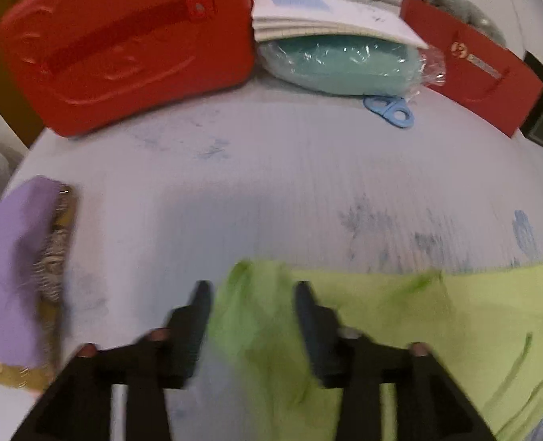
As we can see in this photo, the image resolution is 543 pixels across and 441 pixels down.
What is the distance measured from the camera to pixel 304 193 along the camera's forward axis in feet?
0.756

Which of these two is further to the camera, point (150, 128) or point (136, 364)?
point (150, 128)

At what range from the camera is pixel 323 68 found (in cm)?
25.7

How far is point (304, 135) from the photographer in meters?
0.266

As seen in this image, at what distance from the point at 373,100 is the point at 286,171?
0.184 metres

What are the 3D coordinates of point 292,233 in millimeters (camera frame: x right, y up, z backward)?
(18, -12, -212)

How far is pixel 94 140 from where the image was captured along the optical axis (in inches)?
11.06

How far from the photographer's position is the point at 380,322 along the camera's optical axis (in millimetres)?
162

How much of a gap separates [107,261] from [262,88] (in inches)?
11.51

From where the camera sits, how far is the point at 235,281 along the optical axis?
186 millimetres

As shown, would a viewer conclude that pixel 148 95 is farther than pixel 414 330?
Yes

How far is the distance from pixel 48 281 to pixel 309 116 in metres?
0.339

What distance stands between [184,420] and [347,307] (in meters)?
0.159

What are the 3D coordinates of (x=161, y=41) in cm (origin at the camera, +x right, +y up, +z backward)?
(-12.2, 21.0, -20.9)

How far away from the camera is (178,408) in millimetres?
143

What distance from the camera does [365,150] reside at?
0.257 m

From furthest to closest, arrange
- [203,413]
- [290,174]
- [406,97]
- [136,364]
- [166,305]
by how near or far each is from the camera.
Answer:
1. [406,97]
2. [290,174]
3. [166,305]
4. [203,413]
5. [136,364]

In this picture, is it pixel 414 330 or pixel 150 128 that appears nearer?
pixel 414 330

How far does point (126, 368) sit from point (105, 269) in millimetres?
174

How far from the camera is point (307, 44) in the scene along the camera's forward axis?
238mm

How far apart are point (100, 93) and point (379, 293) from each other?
389 millimetres

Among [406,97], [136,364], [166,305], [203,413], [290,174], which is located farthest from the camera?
[406,97]

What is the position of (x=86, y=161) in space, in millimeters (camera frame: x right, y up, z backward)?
(-253, 84, -262)
